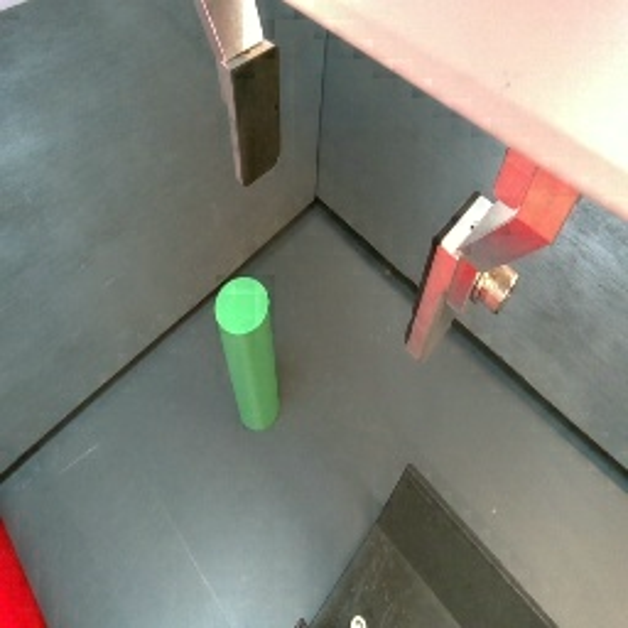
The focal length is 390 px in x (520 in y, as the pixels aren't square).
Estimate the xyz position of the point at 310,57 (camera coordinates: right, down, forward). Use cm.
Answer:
(0.4, -19.8, 38.9)

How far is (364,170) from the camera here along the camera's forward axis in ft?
1.253

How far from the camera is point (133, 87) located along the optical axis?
1.027 ft

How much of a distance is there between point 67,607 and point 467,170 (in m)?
0.389

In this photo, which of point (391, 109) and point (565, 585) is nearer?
point (565, 585)

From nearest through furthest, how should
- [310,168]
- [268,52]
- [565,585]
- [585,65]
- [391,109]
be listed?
[585,65] < [268,52] < [565,585] < [391,109] < [310,168]

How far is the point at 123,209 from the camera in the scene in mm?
313

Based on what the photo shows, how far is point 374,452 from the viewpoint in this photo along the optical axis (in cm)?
29.4

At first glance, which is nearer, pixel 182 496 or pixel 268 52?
pixel 268 52

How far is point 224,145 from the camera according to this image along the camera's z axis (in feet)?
1.161

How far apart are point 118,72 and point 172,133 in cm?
5.2

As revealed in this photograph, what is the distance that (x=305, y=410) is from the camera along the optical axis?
31.0 centimetres

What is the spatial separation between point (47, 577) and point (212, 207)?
244mm

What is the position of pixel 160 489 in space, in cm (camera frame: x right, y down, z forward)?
(-10.8, 9.5, 28.2)

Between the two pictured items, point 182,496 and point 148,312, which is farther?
point 148,312

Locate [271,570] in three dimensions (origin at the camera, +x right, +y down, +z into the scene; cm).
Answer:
(-2.4, 12.8, 25.8)

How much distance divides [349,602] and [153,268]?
245 millimetres

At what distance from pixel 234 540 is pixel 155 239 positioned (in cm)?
19.4

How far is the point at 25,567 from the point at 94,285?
0.155 metres

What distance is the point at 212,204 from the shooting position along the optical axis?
351 mm

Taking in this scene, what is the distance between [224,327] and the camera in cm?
22.4

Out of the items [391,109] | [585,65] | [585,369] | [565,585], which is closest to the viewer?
[585,65]

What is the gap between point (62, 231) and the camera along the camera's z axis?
0.292 metres
